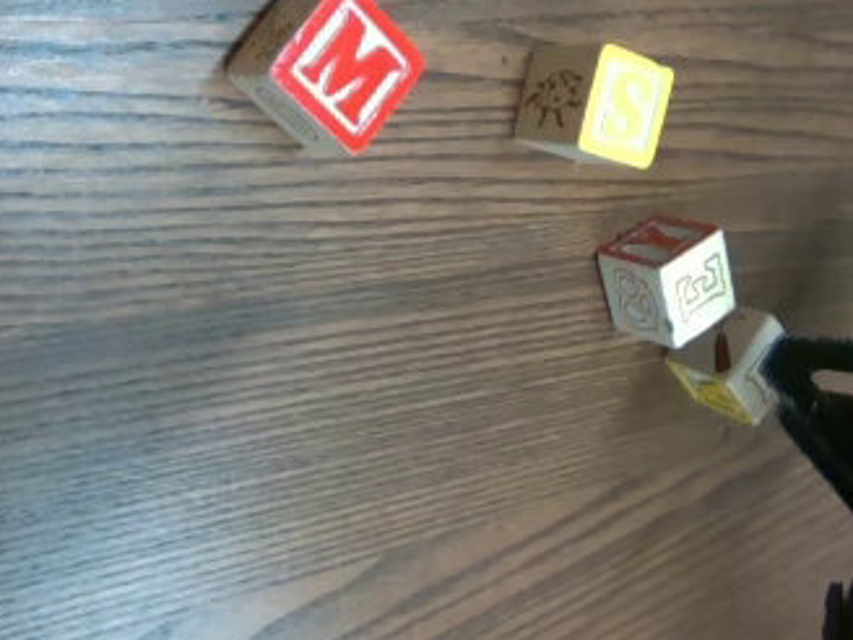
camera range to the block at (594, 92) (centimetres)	23
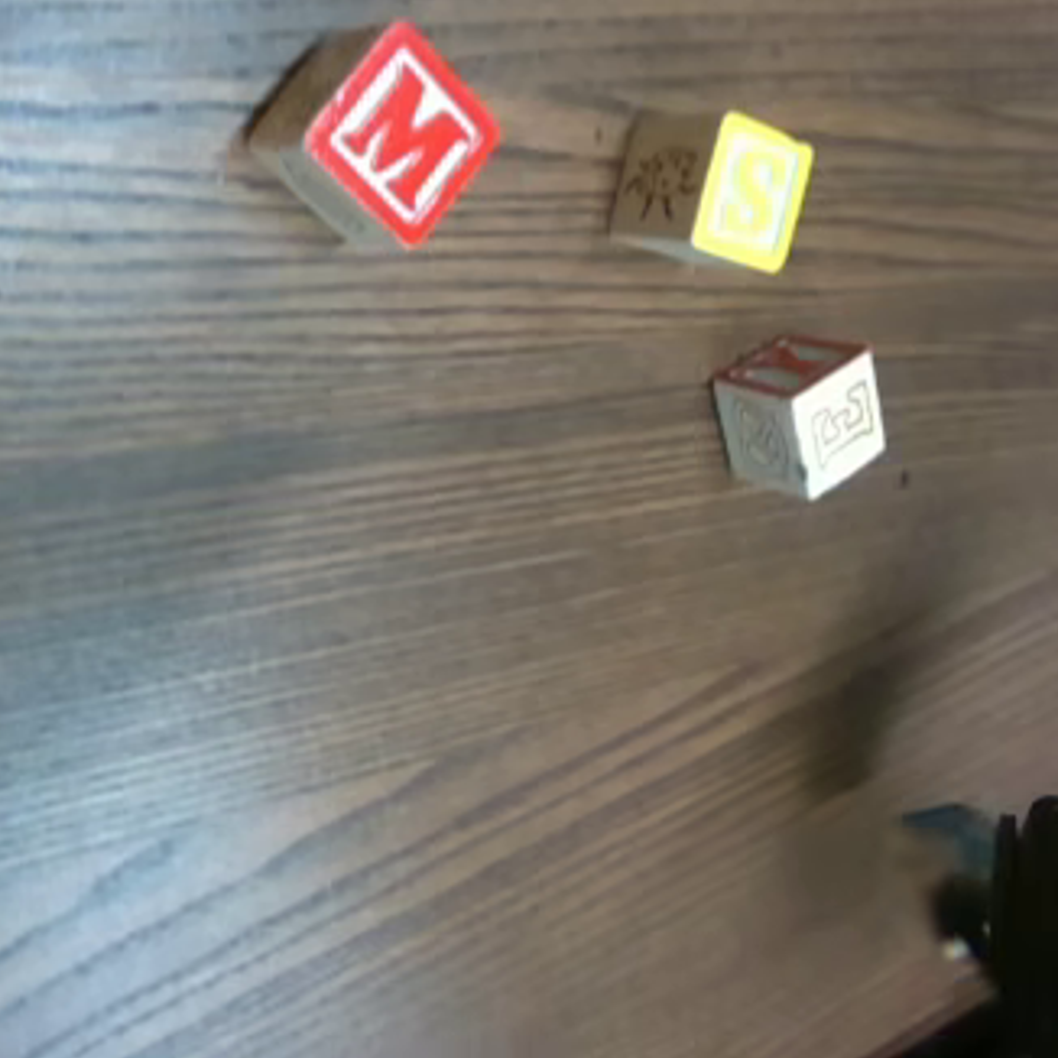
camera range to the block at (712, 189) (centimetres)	23
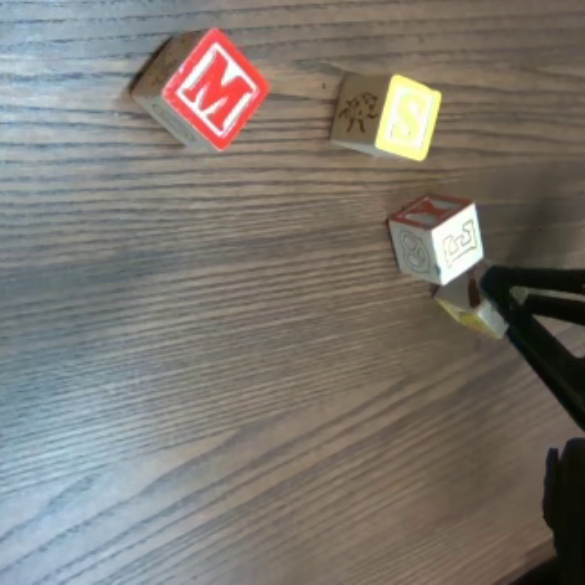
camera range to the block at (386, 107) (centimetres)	23
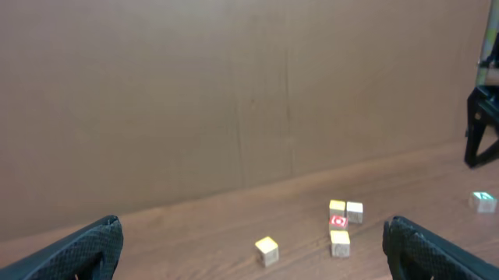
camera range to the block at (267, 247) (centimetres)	44
